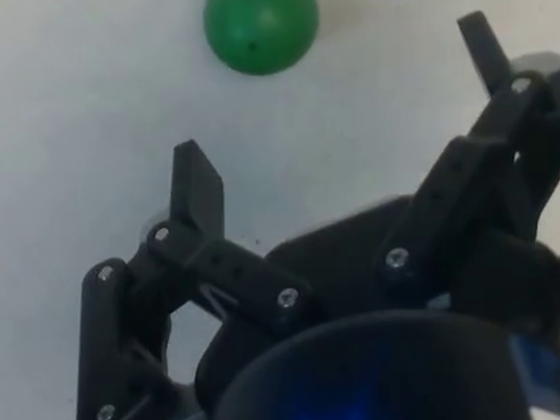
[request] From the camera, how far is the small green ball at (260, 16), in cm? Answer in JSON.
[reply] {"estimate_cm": 28.6}
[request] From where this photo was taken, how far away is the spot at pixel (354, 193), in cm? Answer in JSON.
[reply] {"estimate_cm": 37.9}
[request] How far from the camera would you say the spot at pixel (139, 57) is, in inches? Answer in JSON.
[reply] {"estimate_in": 13.4}
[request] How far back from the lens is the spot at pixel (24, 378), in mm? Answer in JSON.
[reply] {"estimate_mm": 466}
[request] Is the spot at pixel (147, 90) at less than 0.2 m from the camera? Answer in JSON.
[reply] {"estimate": false}
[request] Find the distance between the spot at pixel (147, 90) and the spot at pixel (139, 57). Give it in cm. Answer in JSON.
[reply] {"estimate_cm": 1.6}
